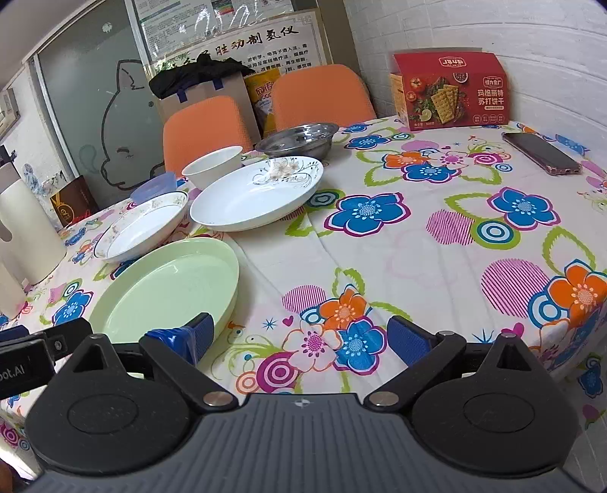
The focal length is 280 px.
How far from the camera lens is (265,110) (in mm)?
1238

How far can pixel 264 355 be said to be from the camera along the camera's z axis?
182 mm

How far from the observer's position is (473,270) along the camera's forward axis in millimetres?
191

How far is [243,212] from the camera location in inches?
14.20

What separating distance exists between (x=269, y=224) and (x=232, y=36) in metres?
1.336

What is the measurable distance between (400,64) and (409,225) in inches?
14.25

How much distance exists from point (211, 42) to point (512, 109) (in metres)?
1.359

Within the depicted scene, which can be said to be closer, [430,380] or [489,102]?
[430,380]

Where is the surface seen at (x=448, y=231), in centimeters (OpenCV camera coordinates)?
(12.9, -1.4, 23.0)

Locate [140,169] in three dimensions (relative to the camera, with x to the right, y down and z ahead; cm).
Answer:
(-99.2, -47.3, 146.8)

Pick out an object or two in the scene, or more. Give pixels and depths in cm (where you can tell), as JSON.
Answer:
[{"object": "red cracker box", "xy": [452, 91], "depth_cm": 41.4}, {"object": "steel bowl", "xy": [298, 139]}, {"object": "phone", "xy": [541, 153]}, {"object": "blue bowl", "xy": [154, 187]}, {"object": "gold-rimmed white plate", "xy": [142, 228], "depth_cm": 41.2}, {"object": "white bowl", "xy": [213, 165]}]

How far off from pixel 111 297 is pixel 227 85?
3.824 feet

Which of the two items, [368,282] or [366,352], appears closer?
[366,352]

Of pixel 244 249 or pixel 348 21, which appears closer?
pixel 244 249

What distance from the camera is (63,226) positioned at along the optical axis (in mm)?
1339

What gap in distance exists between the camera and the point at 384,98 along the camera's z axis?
3.630ft

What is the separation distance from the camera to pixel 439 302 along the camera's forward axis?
0.584 ft

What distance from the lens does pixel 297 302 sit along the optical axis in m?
0.215
